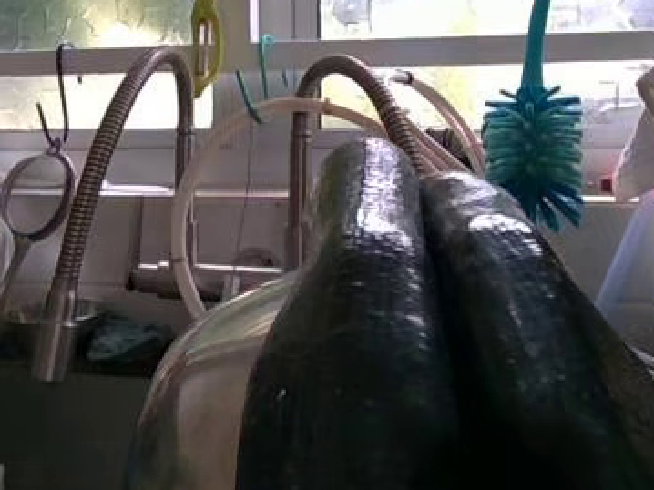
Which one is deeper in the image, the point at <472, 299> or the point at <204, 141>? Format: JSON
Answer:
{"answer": "point at <204, 141>"}
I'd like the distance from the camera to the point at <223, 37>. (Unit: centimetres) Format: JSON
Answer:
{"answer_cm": 59.9}
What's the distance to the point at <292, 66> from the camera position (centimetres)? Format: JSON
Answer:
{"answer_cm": 59.4}
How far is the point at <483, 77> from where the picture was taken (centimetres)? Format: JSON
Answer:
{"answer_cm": 60.5}
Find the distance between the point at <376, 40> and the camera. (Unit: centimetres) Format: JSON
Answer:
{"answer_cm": 59.0}
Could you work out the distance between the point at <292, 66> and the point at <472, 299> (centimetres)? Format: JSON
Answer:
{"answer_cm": 55.1}
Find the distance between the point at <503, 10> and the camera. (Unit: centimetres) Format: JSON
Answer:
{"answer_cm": 64.0}
